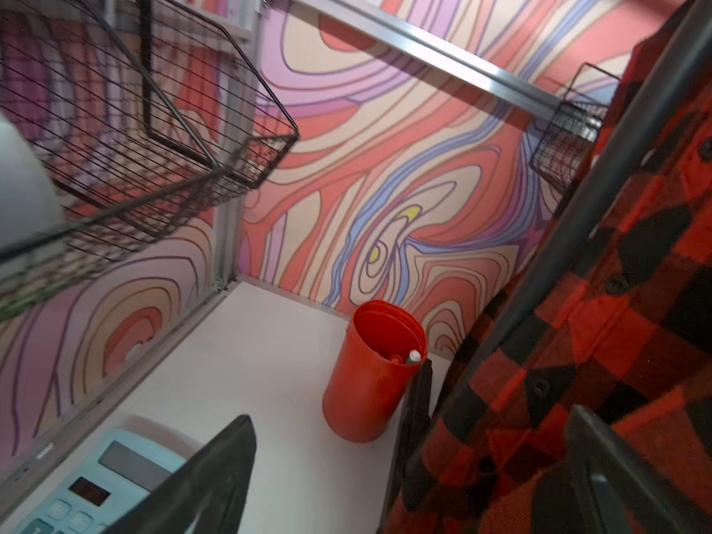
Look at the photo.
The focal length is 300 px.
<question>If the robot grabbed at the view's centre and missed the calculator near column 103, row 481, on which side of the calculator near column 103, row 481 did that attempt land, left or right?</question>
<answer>right</answer>
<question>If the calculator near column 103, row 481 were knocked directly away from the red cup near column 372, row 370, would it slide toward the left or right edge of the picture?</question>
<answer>left</answer>
